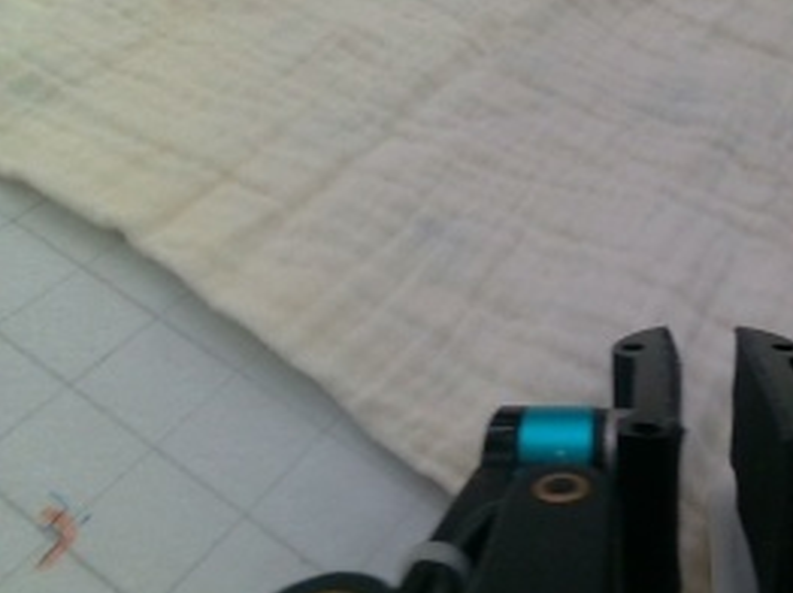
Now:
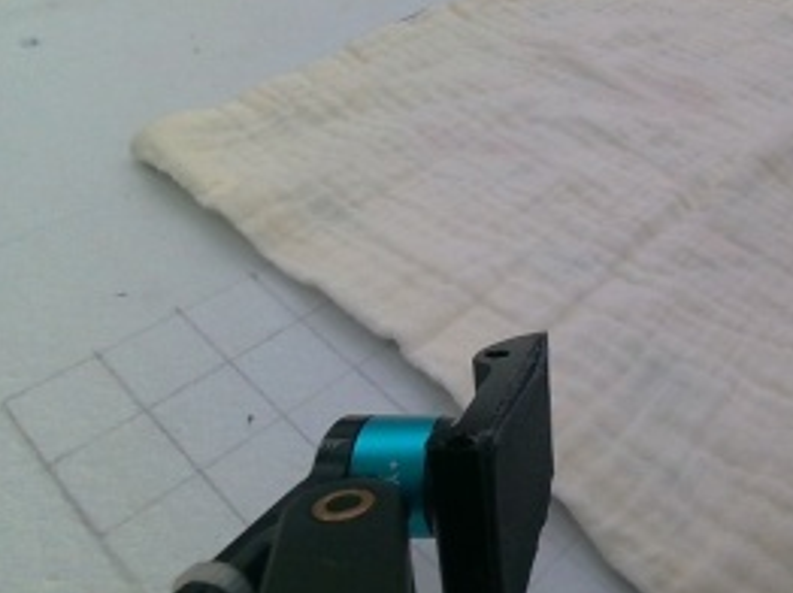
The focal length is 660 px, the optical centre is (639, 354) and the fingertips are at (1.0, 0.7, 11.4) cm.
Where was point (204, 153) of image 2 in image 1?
out of view
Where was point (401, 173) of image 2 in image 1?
[133, 42]
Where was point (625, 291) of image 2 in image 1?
[399, 150]
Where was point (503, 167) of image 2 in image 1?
[264, 27]
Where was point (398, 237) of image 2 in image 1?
[128, 115]
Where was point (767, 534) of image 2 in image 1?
[542, 383]
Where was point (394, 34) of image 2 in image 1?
out of view
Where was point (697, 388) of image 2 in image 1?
[476, 244]
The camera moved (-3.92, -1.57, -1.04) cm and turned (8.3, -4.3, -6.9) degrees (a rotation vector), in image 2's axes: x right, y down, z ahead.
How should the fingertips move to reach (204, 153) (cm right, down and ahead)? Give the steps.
Match in image 1: out of view, so can't triangulate
Depth by eye ≈ 21.2 cm
Right of the camera = (x - centre x) × depth / focal length = (204 - 639) × 21.2 / 660 = -14.0 cm
Down from the camera = (y - centre y) × depth / focal length = (153 - 354) × 21.2 / 660 = -6.5 cm
From the fingertips = (right, down, depth) - fingertips = (-14.0, -6.5, 21.2) - (1.0, 0.7, 11.4) = (-15.0, -7.2, 9.8) cm
Between the fingers? no
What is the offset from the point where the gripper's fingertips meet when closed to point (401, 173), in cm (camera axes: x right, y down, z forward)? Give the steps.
Match in image 1: (133, 42)
Lens distortion: small
Corrected for the turn = (133, 42) rotated by (-8.3, 4.3, 6.9) degrees = (264, 115)
Disparity in x = 264 - 401 = -137 px
Pixels from centre = 264 - 639 = -375 px
Depth = (focal length × move right - pixels from centre × move ahead) / disparity = (660 × (-3.92) - (-375) × (-1.04)) / (-137) = (-2587.2 - 390) / (-137) = -2977.2 / (-137) = 21.7 cm
Right of the camera = (x - centre x) × depth / focal length = (401 - 639) × 21.7 / 660 = -7.8 cm
Down from the camera = (y - centre y) × depth / focal length = (173 - 354) × 21.7 / 660 = -6.0 cm
From the fingertips = (right, down, depth) - fingertips = (-7.8, -6.0, 21.7) - (1.0, 0.7, 11.4) = (-8.8, -6.7, 10.3) cm
Between the fingers? no
